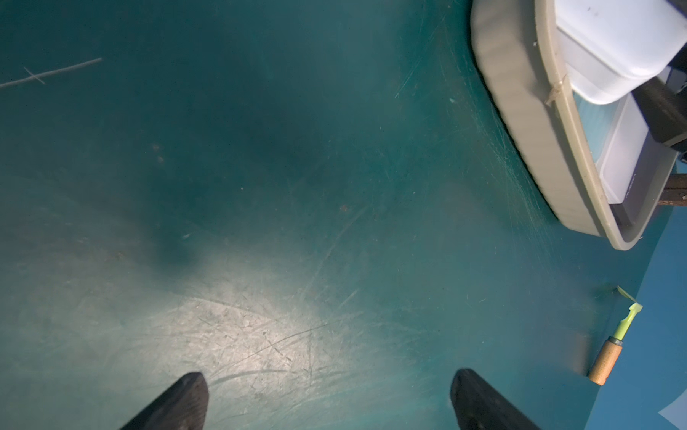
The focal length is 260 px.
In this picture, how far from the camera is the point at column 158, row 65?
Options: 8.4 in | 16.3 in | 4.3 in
4.3 in
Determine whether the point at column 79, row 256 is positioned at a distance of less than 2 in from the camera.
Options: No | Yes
No
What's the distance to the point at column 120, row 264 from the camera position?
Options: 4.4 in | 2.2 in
4.4 in
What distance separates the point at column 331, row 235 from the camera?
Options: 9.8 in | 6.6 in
6.6 in
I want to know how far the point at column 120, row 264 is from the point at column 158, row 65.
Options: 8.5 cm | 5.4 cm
8.5 cm
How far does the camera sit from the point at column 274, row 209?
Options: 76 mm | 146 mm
146 mm
